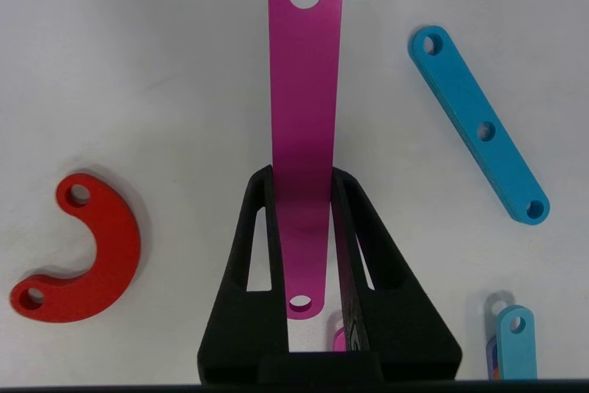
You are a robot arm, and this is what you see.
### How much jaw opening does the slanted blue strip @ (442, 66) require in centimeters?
Just about 1.9 centimeters.

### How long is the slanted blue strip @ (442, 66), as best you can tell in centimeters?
Approximately 11.5 centimeters.

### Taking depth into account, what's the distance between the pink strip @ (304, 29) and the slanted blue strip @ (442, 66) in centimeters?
Roughly 9.9 centimeters in a straight line.

